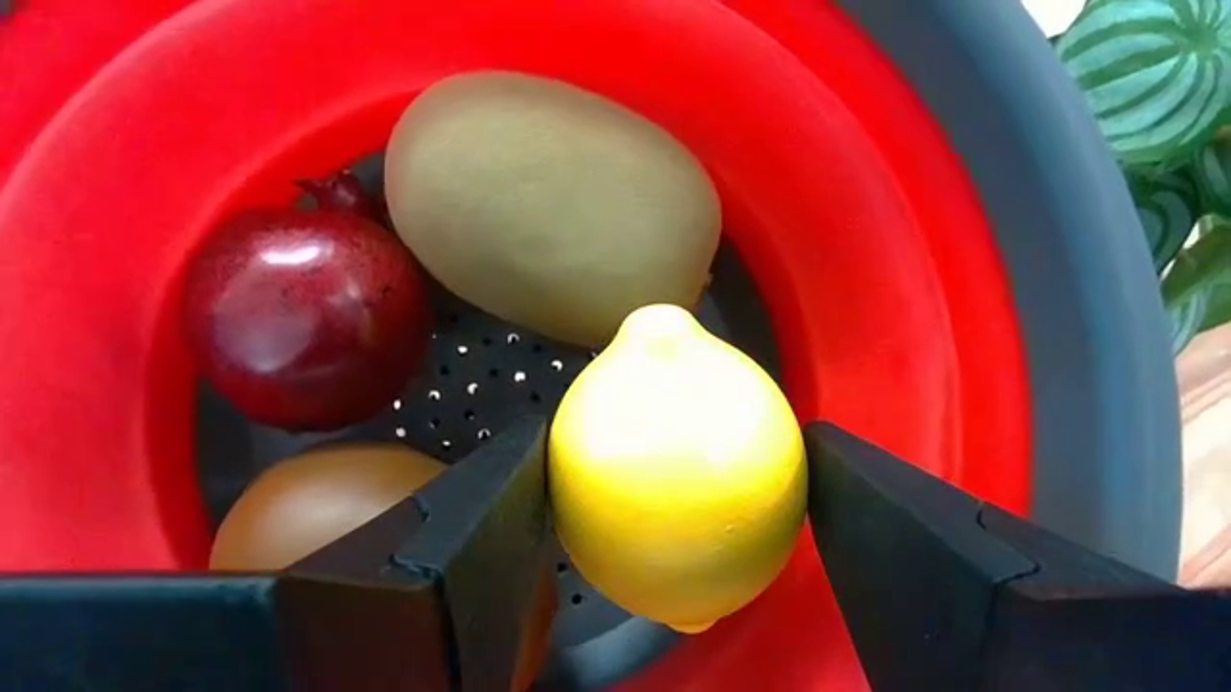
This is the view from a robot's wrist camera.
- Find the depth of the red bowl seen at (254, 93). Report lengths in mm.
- 119 mm
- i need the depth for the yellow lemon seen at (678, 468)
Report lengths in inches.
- 3.3 in
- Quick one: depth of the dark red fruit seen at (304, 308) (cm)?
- 11.4 cm
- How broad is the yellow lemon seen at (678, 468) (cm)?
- 4.1 cm
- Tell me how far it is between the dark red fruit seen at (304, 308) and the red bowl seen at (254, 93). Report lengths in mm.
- 44 mm
